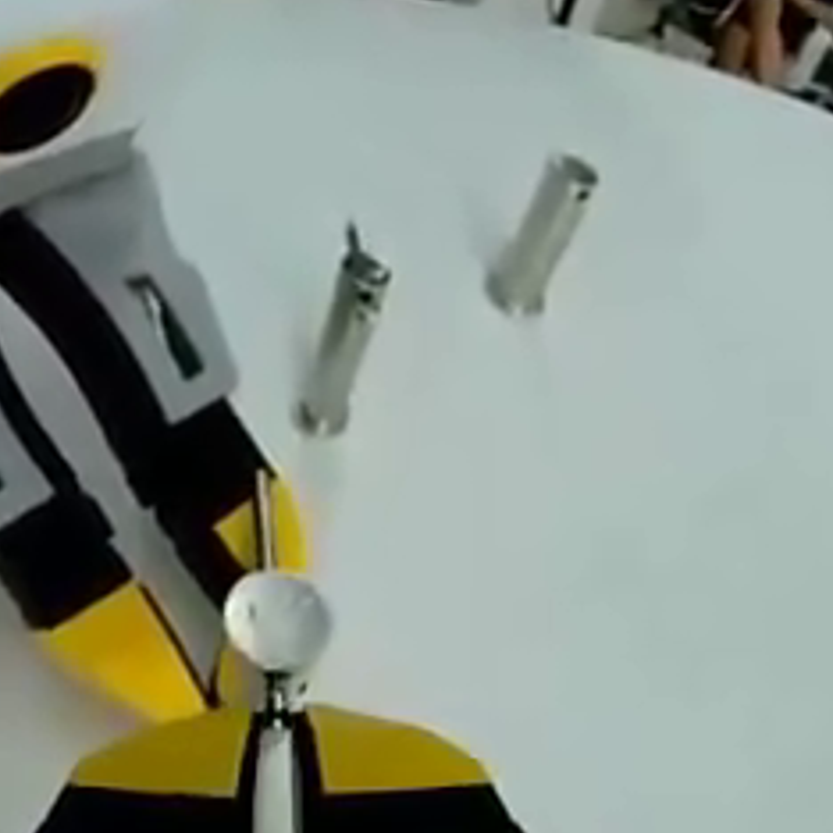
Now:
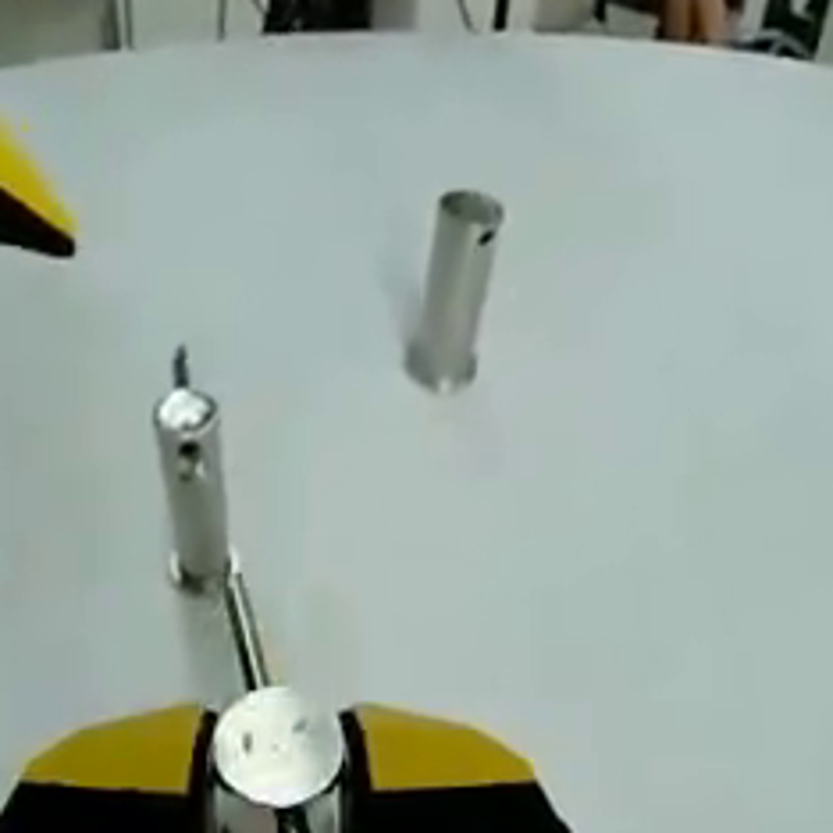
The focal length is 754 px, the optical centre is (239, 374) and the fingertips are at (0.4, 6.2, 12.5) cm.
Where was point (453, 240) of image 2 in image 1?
[555, 191]
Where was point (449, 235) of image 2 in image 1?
[552, 186]
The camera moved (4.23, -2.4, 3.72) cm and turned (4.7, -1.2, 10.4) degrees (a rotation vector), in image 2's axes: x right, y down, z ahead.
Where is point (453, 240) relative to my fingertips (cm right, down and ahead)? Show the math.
Same point in image 1: (555, 191)
Lens distortion: too large to triangulate
Estimated depth ~ 20.8 cm
Right of the camera ~ 6.1 cm
Down from the camera ~ -3.8 cm
Offset = (right, down, depth) - fingertips = (6.1, -3.8, 20.8) - (0.4, 6.2, 12.5) = (5.7, -10.0, 8.3) cm
Between the fingers? no
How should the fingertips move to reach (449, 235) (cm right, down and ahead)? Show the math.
Same point in image 1: (552, 186)
Lens distortion: too large to triangulate
Estimated depth ~ 20.8 cm
Right of the camera ~ 6.0 cm
Down from the camera ~ -4.0 cm
Offset = (right, down, depth) - fingertips = (6.0, -4.0, 20.8) - (0.4, 6.2, 12.5) = (5.6, -10.2, 8.3) cm
Between the fingers? no
